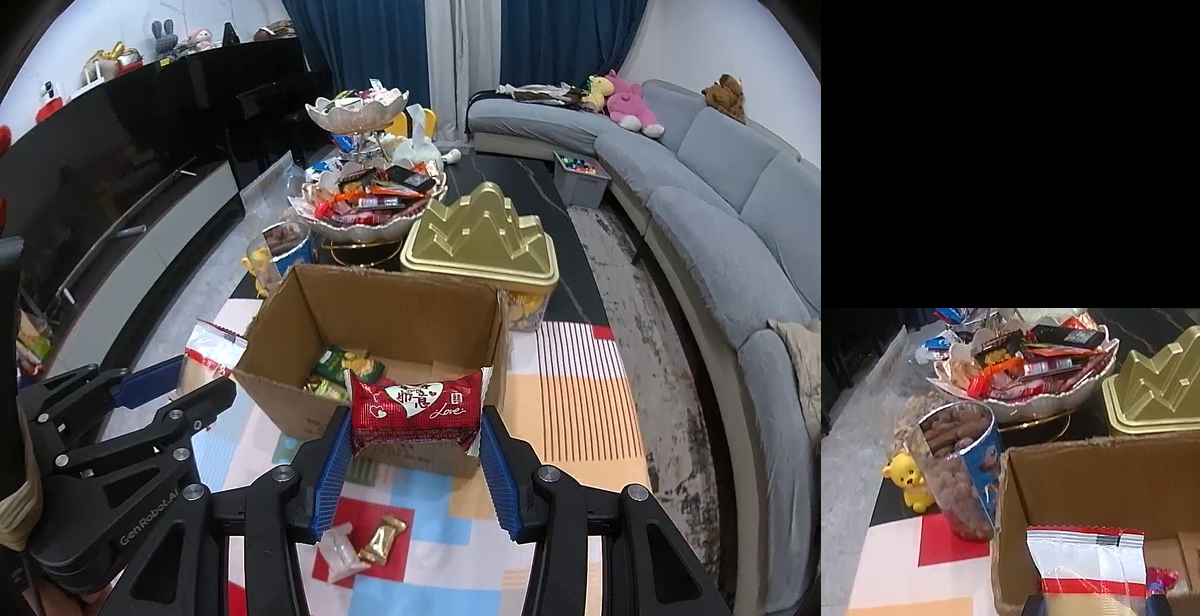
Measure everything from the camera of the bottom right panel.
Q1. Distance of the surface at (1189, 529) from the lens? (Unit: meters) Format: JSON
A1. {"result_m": 0.347}

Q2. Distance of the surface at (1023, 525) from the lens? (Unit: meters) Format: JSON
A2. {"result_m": 0.325}

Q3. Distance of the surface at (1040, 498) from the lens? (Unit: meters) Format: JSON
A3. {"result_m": 0.329}

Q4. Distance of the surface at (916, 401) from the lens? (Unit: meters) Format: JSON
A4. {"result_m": 0.526}

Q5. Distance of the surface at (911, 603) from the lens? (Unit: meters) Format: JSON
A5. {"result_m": 0.386}

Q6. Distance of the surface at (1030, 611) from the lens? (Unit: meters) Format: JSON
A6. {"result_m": 0.103}

